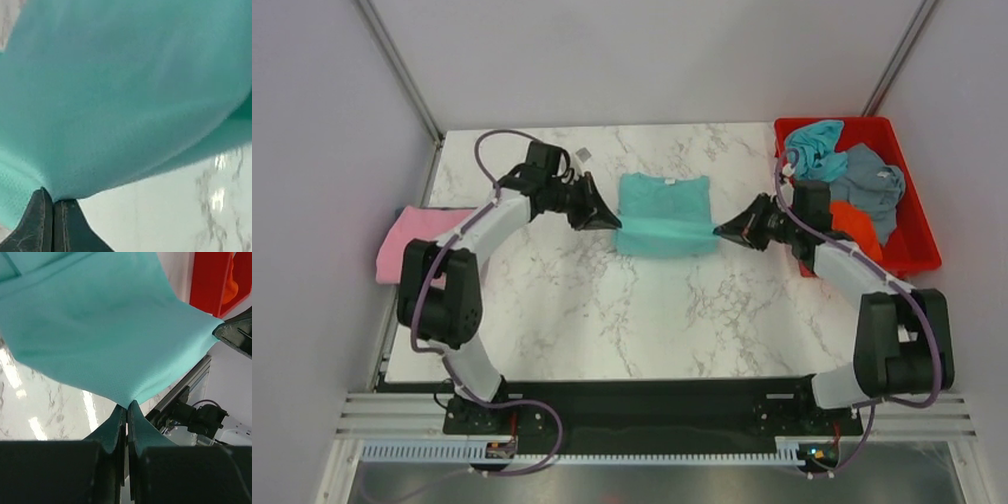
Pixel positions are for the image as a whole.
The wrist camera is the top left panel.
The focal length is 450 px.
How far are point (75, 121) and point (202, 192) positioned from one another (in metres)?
0.127

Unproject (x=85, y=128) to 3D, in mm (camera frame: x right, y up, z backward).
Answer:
(-16, -1, -171)

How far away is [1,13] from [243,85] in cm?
30.9

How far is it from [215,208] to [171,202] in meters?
0.035

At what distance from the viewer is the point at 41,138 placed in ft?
0.546

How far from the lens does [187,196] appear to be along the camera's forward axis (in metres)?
0.287

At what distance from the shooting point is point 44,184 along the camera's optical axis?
0.471 ft

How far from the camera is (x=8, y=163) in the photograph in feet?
0.538

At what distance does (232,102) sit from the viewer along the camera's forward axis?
0.656 feet

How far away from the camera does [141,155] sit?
16.6 cm

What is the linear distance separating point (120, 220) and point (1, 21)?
23.7 centimetres

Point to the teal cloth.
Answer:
(156, 57)

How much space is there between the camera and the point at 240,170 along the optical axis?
0.254 metres

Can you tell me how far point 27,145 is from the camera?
163 millimetres

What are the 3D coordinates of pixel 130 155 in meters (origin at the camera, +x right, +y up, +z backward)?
(0.001, -0.011, -0.163)
